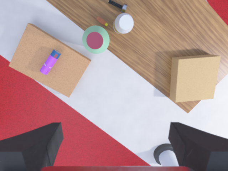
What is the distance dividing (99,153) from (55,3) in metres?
1.507

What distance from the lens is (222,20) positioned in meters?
0.421

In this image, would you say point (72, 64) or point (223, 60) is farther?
point (223, 60)

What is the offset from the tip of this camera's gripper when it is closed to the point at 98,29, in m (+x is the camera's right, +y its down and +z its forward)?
(-0.032, -0.145, 0.169)

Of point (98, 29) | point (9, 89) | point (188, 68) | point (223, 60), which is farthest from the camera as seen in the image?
point (9, 89)

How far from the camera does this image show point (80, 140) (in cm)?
148.5

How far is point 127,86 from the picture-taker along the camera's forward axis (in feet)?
1.522

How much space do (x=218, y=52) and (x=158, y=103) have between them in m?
0.242

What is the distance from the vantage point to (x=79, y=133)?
4.780 ft

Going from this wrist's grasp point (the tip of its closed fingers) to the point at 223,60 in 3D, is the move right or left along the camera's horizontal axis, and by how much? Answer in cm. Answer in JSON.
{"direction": "right", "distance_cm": 34.7}

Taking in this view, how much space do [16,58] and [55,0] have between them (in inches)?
7.33

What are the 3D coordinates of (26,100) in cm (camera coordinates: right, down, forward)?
(-78.4, 13.9, 130.6)

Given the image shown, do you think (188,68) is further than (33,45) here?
Yes

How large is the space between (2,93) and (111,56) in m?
1.286

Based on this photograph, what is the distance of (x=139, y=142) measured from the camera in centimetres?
53.8

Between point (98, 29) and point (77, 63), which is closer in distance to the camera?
point (98, 29)

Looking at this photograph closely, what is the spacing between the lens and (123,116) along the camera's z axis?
498mm

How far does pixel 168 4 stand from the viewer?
0.397 metres

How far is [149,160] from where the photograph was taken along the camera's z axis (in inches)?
22.45

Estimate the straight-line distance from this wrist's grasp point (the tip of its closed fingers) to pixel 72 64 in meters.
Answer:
0.324

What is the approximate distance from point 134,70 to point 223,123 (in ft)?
1.313

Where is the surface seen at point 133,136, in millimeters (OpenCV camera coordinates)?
(71, 184, 527)

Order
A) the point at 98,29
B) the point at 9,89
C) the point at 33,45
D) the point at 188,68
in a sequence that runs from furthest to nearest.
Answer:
the point at 9,89
the point at 188,68
the point at 33,45
the point at 98,29

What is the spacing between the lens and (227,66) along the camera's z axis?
468mm

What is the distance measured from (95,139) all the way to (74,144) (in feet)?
0.729

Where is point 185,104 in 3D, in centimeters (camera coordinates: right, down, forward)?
(24.8, 6.5, 50.1)
